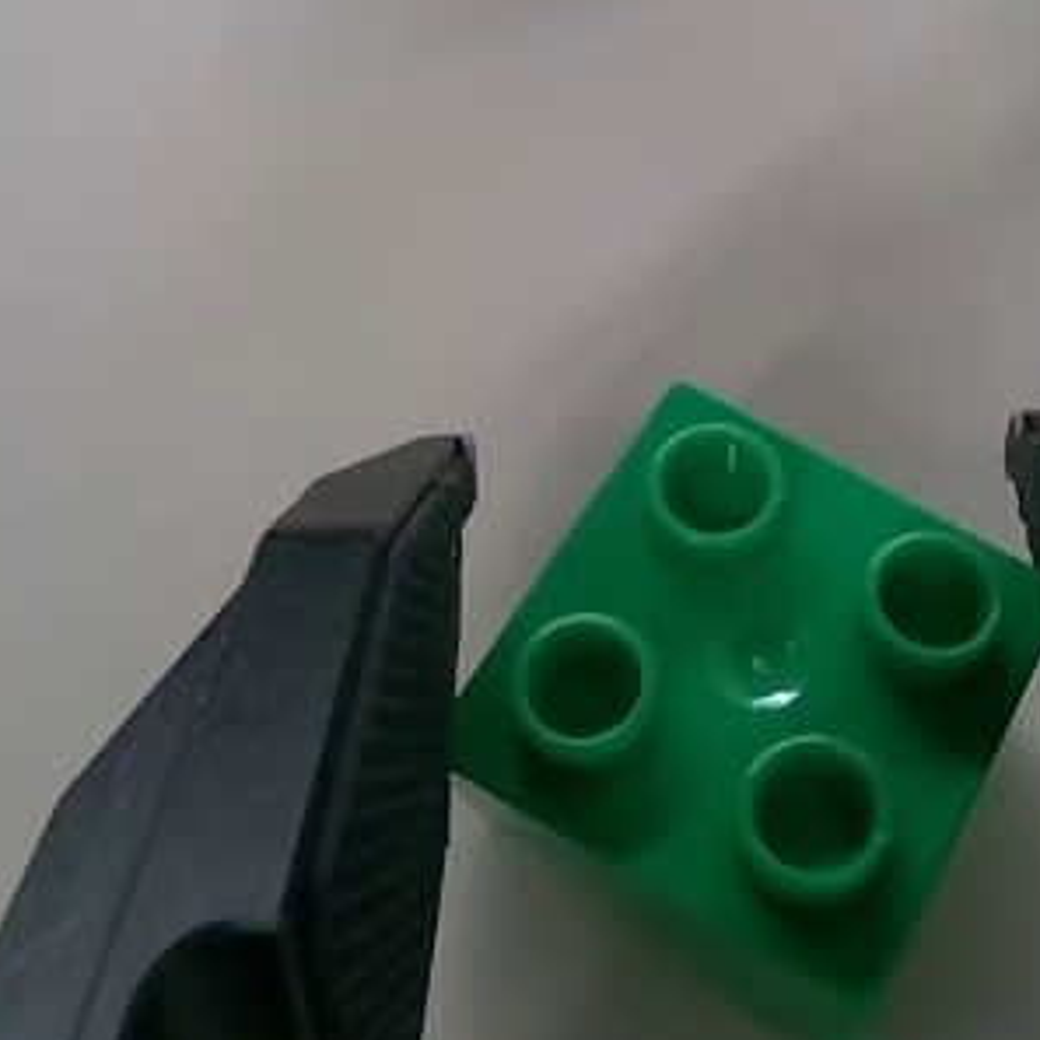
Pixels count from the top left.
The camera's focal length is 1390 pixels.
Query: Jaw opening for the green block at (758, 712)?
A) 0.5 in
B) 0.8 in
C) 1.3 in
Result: C
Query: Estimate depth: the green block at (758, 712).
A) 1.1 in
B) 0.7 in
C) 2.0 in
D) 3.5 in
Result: D
